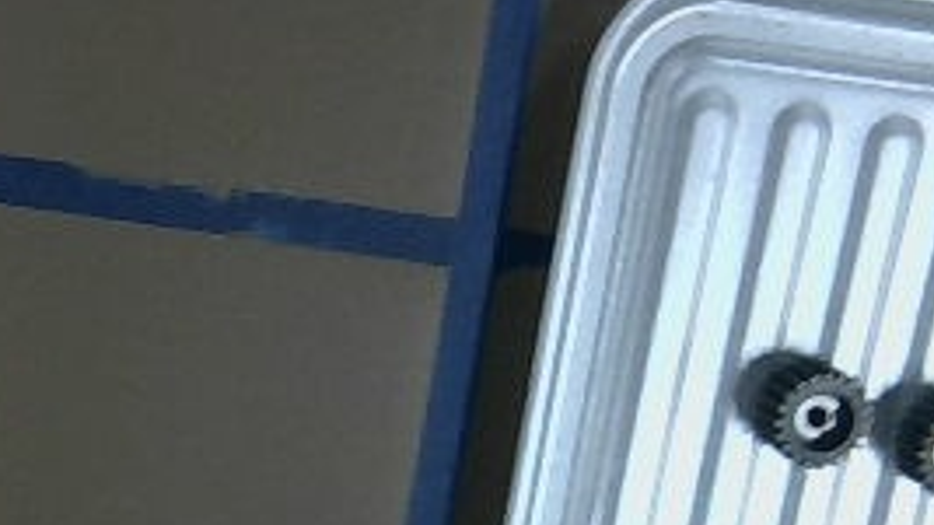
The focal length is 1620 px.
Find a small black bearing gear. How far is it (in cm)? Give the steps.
Pixel: (802, 404)
Endpoints: (750, 364), (853, 442)
Span in the image = √((853 - 750)² + (442 - 364)²) = 129 px
Real span ≈ 2.7 cm
Depth = focal length · real span / span in the image = 1620 · 2.7 / 129 = 33.9 cm
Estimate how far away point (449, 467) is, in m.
0.344
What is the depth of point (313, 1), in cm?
31.9
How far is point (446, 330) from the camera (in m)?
0.336
